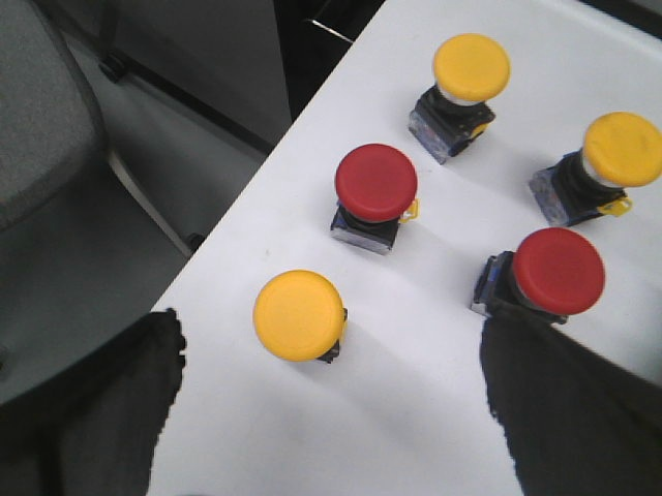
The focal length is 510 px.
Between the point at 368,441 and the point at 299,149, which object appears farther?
the point at 299,149

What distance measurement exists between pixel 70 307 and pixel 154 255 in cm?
18.5

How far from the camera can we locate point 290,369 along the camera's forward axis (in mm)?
276

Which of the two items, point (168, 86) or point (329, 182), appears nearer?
point (329, 182)

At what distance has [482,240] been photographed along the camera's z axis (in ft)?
0.98

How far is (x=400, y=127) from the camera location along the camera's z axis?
0.32m

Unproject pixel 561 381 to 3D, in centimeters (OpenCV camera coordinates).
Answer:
(3.9, 2.6, 8.6)

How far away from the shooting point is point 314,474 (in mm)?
260

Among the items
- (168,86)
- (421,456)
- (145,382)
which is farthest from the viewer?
(168,86)

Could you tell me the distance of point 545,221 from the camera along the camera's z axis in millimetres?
303

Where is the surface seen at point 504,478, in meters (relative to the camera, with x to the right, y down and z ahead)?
(0.087, 0.128, 0.258)

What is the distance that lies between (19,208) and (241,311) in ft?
1.60

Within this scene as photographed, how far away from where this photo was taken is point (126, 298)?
3.344ft

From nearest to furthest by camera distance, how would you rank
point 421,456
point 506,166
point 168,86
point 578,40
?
point 421,456 → point 506,166 → point 578,40 → point 168,86

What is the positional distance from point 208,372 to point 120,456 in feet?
0.65

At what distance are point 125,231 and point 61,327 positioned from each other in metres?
0.22

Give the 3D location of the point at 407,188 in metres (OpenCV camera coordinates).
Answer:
(0.034, -0.017, 0.229)

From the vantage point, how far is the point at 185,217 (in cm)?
107.9

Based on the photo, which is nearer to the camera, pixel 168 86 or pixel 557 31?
pixel 557 31

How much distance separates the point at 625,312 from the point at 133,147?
105.9cm

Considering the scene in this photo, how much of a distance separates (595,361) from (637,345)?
0.781 ft

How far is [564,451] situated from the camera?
0.08 metres

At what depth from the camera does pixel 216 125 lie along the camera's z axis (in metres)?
1.14
